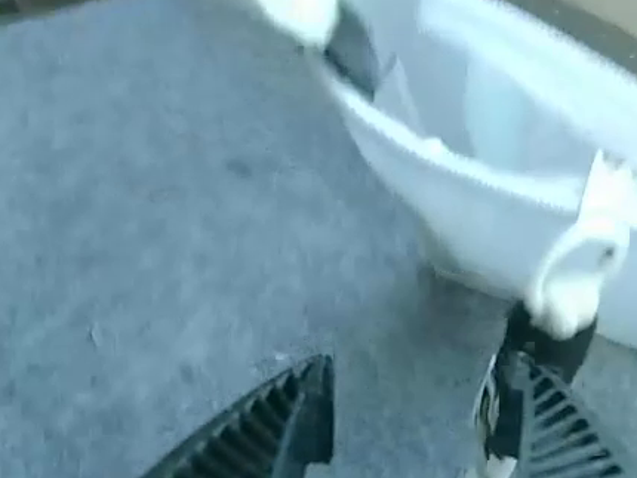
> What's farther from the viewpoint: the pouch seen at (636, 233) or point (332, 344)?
The more distant is point (332, 344).
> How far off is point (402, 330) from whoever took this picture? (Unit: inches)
It's 12.3 inches away.
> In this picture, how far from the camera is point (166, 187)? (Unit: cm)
Looks like 39.8 centimetres.
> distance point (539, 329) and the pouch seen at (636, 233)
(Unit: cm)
Somewhere around 2.5 centimetres.
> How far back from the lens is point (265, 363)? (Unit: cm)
Approximately 30.4 centimetres.
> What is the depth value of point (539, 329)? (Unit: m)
About 0.125 metres from the camera.
